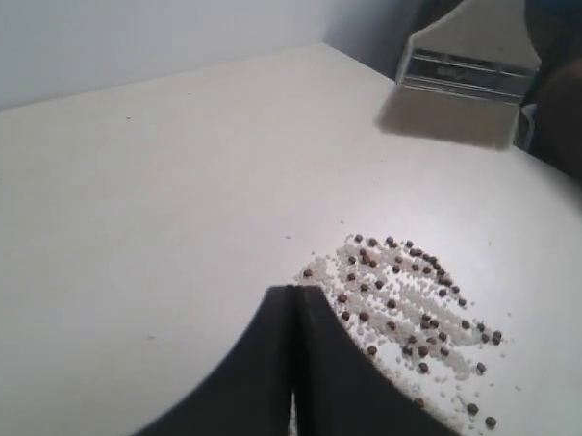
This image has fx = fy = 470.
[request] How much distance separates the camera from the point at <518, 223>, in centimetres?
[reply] 63.6
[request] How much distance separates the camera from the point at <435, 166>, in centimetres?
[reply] 69.4
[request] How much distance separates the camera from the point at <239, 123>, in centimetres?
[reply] 59.2
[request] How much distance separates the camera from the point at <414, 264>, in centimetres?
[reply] 48.1
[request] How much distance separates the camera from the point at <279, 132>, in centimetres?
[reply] 61.1
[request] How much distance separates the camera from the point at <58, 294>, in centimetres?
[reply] 32.6
